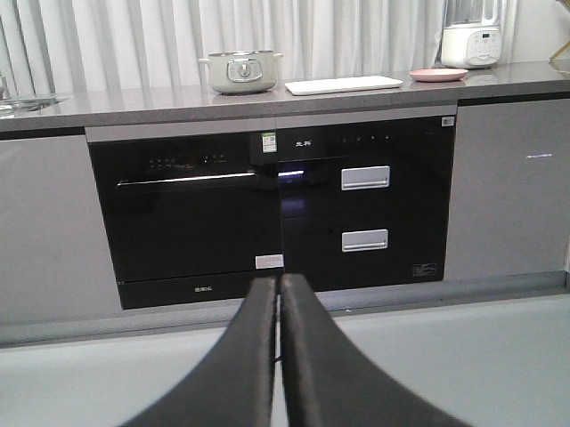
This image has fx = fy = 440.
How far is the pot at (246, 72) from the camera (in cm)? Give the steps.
Actual size ≈ 23.3 cm
Edges: (209, 72), (276, 72)
Apparent size = 276 - 209 = 67 px
Distance = focal length · actual size / apparent size = 440 · 23.3 / 67 = 153.0 cm
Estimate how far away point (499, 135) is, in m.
1.449
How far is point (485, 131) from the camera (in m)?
1.441
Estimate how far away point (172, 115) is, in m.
1.353
